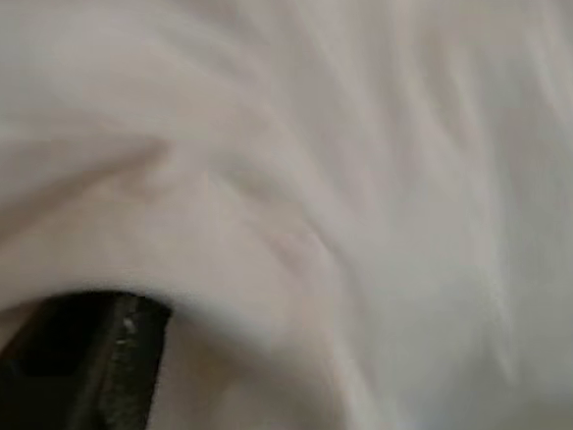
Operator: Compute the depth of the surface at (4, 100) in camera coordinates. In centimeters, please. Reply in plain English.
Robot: It's roughly 20.0 cm from the lens.
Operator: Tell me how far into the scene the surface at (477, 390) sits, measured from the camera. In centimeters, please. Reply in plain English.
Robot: It's roughly 31.0 cm from the lens.
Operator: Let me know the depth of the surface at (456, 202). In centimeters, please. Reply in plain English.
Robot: Roughly 28.2 cm.
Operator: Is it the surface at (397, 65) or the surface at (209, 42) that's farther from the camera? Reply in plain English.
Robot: The surface at (397, 65) is further away.
